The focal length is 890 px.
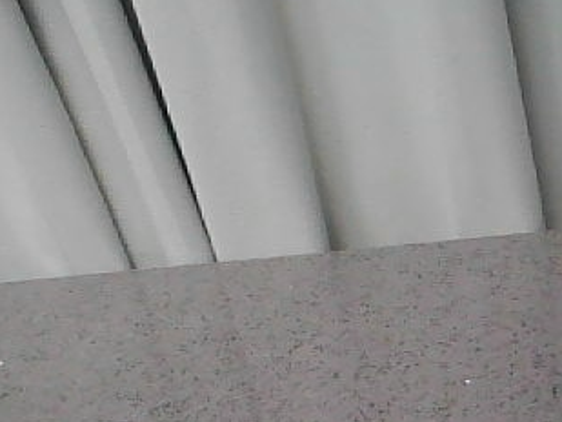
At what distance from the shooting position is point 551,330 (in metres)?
0.539

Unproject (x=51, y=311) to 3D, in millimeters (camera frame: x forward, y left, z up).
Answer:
(720, 179, -80)

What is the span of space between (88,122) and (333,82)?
0.197 metres

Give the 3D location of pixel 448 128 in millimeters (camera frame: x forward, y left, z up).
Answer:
(637, -121, 60)

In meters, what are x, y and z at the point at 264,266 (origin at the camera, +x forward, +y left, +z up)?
(0.706, 0.013, -0.044)

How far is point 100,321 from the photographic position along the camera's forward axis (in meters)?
0.686

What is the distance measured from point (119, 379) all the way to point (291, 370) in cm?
12.2

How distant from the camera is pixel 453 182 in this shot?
0.656m

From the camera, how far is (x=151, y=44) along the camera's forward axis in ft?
2.162

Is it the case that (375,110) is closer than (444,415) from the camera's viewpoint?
No

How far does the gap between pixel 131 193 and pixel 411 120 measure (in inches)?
9.29

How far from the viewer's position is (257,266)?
708mm

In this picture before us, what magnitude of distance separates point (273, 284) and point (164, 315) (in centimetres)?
8.4

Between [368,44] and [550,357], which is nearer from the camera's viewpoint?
[550,357]

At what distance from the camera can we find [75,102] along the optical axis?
28.18 inches

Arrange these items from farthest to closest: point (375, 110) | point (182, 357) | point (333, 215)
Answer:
point (333, 215)
point (375, 110)
point (182, 357)

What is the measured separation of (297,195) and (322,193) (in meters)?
0.028

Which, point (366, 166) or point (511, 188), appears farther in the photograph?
point (366, 166)

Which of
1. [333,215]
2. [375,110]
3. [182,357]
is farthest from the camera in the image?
[333,215]

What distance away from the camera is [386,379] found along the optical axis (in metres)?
0.535

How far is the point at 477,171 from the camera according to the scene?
25.51 inches

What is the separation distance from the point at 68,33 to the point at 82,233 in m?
0.164

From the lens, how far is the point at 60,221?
0.751 meters
